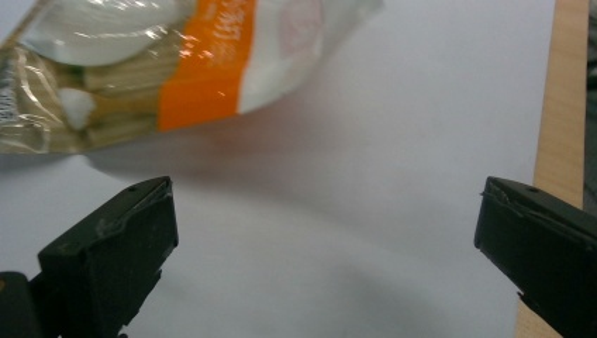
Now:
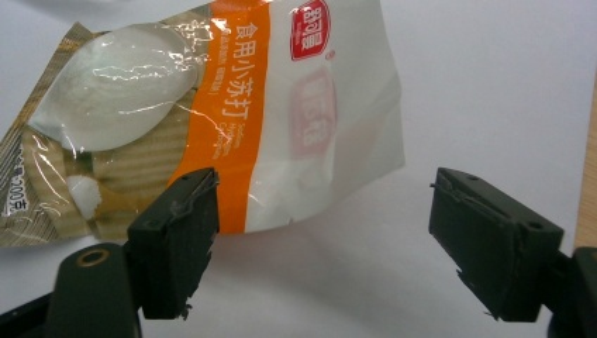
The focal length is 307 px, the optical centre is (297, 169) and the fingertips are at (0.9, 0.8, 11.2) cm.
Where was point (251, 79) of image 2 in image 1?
[240, 9]
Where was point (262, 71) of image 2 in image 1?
[252, 3]
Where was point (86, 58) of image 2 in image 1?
out of view
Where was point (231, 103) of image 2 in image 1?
[223, 29]
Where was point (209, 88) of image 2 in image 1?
[200, 17]
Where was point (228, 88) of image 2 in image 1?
[219, 17]
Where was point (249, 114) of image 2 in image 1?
[241, 36]
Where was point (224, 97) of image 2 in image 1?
[216, 25]
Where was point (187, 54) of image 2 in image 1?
out of view
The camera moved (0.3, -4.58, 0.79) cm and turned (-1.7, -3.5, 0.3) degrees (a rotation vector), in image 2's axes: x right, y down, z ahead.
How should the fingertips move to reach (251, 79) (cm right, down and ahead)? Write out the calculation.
Same point in image 1: (240, 9)
Lens distortion: small
With the camera's turn undone = (240, 9) rotated by (1.7, 3.5, -0.3) degrees = (258, -1)
Parallax in y = -1 - 79 = -80 px
Pixels from centre = -1 - 169 = -170 px
Depth = (focal length · move down - pixels from centre · move ahead) / parallax = (307 · (-4.58) - (-170) · 0.79) / (-80) = (-1406.06 - (-134.3)) / (-80) = -1271.76 / (-80) = 15.9 cm
Right of the camera = (x - centre x) · depth / focal length = (251 - 297) · 15.9 / 307 = -2.4 cm
Down from the camera = (y - centre y) · depth / focal length = (79 - 169) · 15.9 / 307 = -4.7 cm
From the fingertips = (right, down, depth) - fingertips = (-2.4, -4.7, 15.9) - (0.9, 0.8, 11.2) = (-3.3, -5.5, 4.7) cm
Between the fingers? no
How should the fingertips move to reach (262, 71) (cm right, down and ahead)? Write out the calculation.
Same point in image 1: (252, 3)
Lens distortion: small
With the camera's turn undone = (252, 3) rotated by (1.7, 3.5, -0.3) degrees = (270, -8)
Parallax in y = -8 - 71 = -79 px
Pixels from centre = -8 - 169 = -177 px
Depth = (focal length · move down - pixels from centre · move ahead) / parallax = (307 · (-4.58) - (-177) · 0.79) / (-79) = (-1406.06 - (-139.83)) / (-79) = -1266.23 / (-79) = 16.0 cm
Right of the camera = (x - centre x) · depth / focal length = (262 - 297) · 16.0 / 307 = -1.8 cm
Down from the camera = (y - centre y) · depth / focal length = (71 - 169) · 16.0 / 307 = -5.1 cm
From the fingertips = (right, down, depth) - fingertips = (-1.8, -5.1, 16.0) - (0.9, 0.8, 11.2) = (-2.7, -5.9, 4.8) cm
Between the fingers? no
